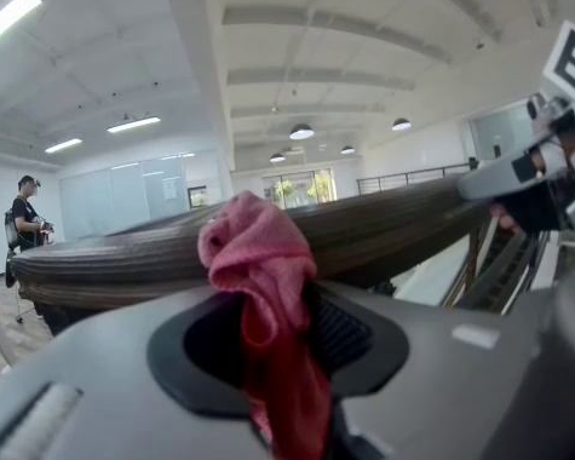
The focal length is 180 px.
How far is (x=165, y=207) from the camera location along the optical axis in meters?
3.94

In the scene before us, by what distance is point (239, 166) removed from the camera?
599.7 cm

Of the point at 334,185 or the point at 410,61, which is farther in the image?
the point at 334,185

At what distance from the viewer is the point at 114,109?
7.980 feet

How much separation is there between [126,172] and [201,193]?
215.7 centimetres

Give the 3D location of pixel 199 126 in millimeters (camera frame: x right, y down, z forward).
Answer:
(-2313, -2636, 3838)

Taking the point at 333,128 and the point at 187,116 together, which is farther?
the point at 333,128

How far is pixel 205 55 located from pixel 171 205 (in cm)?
397.8

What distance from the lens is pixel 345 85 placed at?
350.3 cm

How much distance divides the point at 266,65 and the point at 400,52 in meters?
3.11

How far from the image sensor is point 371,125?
5.99m

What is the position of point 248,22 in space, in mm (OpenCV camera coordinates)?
(-497, -2928, 1476)

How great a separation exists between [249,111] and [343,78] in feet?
8.84

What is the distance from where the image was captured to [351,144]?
6.48 metres

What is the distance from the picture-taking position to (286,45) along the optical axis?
7.294ft

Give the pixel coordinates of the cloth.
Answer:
(259, 259)

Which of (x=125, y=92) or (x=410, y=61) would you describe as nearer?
(x=125, y=92)

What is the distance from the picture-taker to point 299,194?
6.78 meters

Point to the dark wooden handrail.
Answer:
(122,264)
